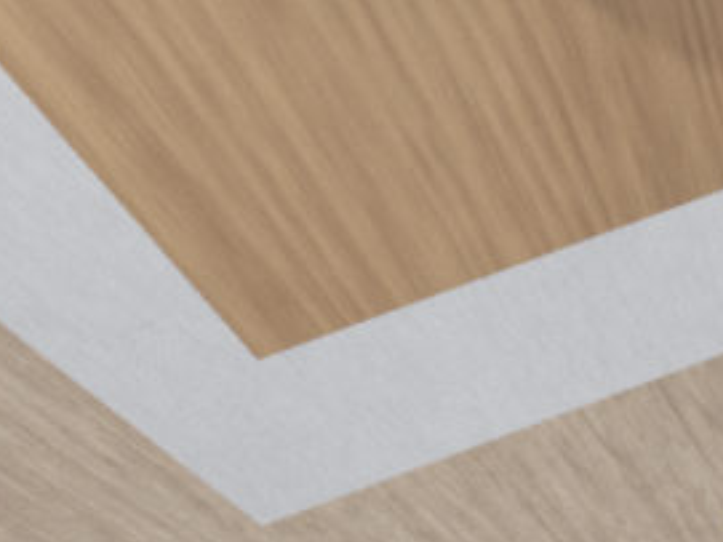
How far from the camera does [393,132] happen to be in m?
0.418

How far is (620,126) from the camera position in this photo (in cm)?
42.4

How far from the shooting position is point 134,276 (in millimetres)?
473

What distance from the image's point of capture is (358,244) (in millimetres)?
466

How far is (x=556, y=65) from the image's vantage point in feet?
1.306

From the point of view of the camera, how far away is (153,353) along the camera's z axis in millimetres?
516

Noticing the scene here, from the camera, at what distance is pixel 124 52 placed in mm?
381
